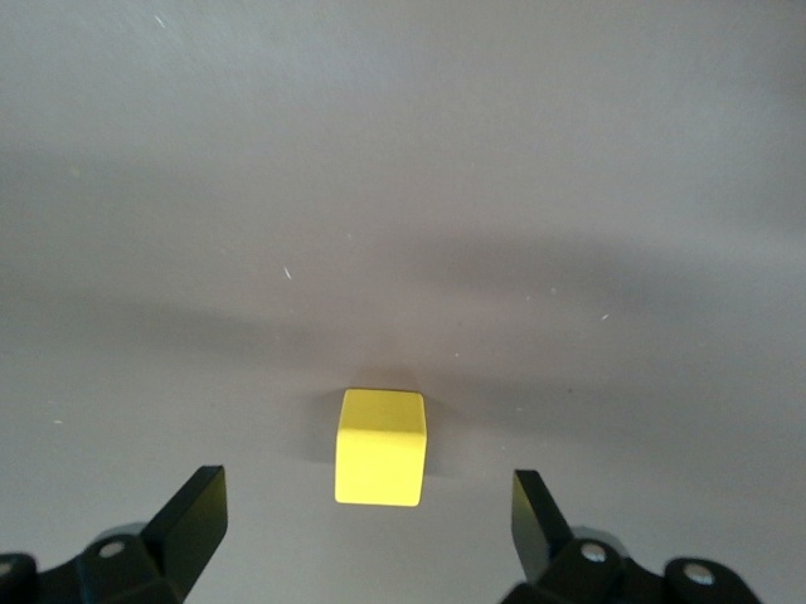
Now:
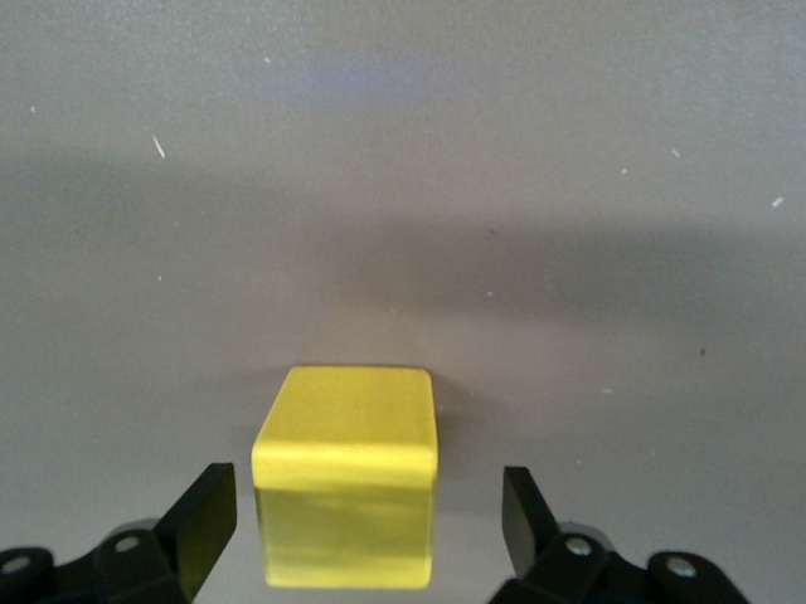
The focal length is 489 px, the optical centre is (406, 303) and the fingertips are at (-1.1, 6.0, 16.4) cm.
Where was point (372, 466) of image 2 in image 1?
[395, 442]
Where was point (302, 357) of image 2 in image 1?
[351, 382]
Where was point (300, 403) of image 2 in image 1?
[356, 410]
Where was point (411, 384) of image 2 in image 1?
[412, 401]
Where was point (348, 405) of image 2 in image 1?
[381, 412]
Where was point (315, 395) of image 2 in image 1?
[363, 406]
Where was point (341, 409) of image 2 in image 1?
[378, 414]
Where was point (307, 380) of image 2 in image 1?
[357, 397]
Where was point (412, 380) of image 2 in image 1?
[413, 399]
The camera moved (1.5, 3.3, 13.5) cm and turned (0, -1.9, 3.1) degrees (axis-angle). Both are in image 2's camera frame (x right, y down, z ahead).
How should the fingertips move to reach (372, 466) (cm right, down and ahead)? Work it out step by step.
Match in image 1: (395, 442)
Lens distortion: small
Corrected for the turn = (395, 442) rotated by (0, 1.9, -3.1) degrees = (419, 442)
Parallax in x = 419 − 372 = 47 px
Pixels from centre = 419 − 406 = 13 px
Depth = (focal length × move right − pixels from centre × move ahead) ÷ parallax = (489 × 1.5 − 13 × 13.5) ÷ 47 = (733.5 − 175.5) ÷ 47 = 558 ÷ 47 = 11.9 cm
Right of the camera = (x − centre x) × depth ÷ focal length = (372 − 406) × 11.9 ÷ 489 = -0.8 cm
Down from the camera = (y − centre y) × depth ÷ focal length = (466 − 303) × 11.9 ÷ 489 = 4.0 cm
From the fingertips = (right, down, depth) − fingertips = (-0.8, 4.0, 11.9) − (-1.1, 6.0, 16.4) = (0.3, -2.0, -4.5) cm
Between the fingers? no
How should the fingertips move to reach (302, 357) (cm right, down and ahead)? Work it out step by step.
Match in image 1: (351, 382)
Lens distortion: small
Corrected for the turn = (351, 382) rotated by (0, 1.9, -3.1) degrees = (372, 384)
Parallax in x = 372 − 302 = 70 px
Pixels from centre = 372 − 406 = -34 px
Depth = (focal length × move right − pixels from centre × move ahead) ÷ parallax = (489 × 1.5 − (-34) × 13.5) ÷ 70 = (733.5 − (-459)) ÷ 70 = 1192.5 ÷ 70 = 17.0 cm
Right of the camera = (x − centre x) × depth ÷ focal length = (302 − 406) × 17.0 ÷ 489 = -3.6 cm
Down from the camera = (y − centre y) × depth ÷ focal length = (357 − 303) × 17.0 ÷ 489 = 1.9 cm
From the fingertips = (right, down, depth) − fingertips = (-3.6, 1.9, 17.0) − (-1.1, 6.0, 16.4) = (-2.5, -4.1, 0.6) cm
Between the fingers? no
